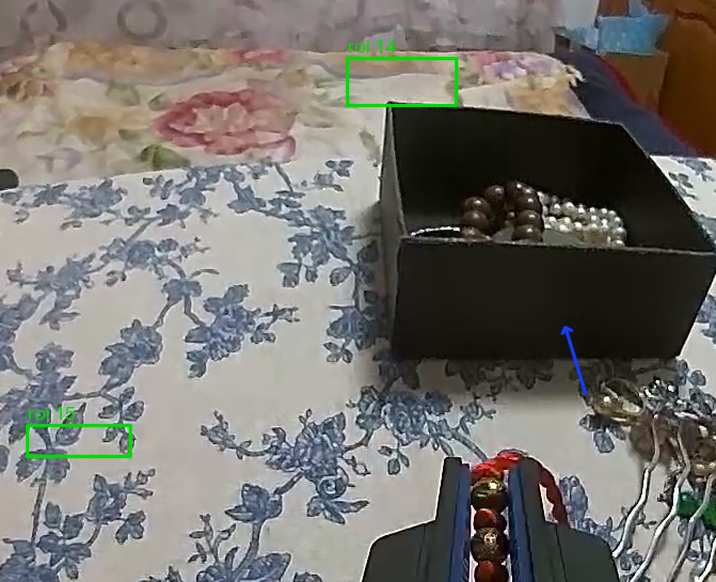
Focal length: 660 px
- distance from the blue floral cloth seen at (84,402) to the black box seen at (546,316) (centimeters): 18.1
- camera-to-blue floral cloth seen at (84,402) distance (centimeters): 23.4
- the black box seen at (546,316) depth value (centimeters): 24.5
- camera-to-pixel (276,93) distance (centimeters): 122.5
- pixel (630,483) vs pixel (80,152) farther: pixel (80,152)
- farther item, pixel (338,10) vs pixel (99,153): pixel (338,10)
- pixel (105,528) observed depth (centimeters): 19.2
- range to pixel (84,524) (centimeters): 19.2
